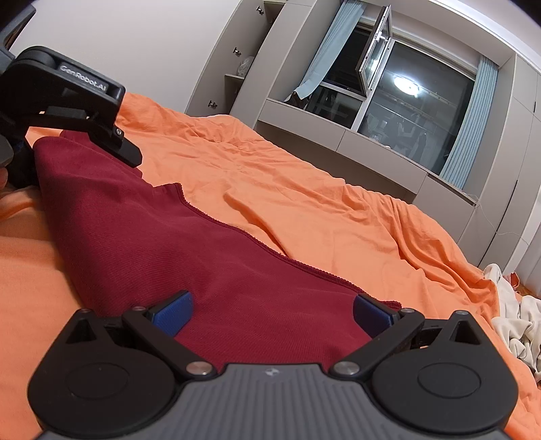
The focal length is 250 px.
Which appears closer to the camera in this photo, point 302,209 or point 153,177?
point 153,177

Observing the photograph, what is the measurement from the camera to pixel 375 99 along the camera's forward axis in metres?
2.26

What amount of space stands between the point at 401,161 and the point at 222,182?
1509 mm

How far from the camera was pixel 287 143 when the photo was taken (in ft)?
6.64

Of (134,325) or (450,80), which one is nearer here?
(134,325)

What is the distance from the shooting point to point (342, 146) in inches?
67.96

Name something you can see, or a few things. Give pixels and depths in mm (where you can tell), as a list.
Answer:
- dark red garment (203, 257)
- orange bed cover (304, 190): 897 mm
- dark window (406, 112)

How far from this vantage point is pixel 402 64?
201.6cm

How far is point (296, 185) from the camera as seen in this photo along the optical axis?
0.91 meters

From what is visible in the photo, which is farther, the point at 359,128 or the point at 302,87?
the point at 359,128

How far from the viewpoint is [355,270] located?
0.45 m

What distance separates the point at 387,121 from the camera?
90.10 inches

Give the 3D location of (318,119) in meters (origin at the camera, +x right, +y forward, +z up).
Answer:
(0.343, 1.742, 0.888)

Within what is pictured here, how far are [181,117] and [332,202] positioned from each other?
749 mm

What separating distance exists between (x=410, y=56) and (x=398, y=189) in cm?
176.9

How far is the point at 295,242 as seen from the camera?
0.44 meters

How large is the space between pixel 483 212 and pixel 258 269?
1.95m

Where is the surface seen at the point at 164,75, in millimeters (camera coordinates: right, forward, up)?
(-832, 1483, 1221)
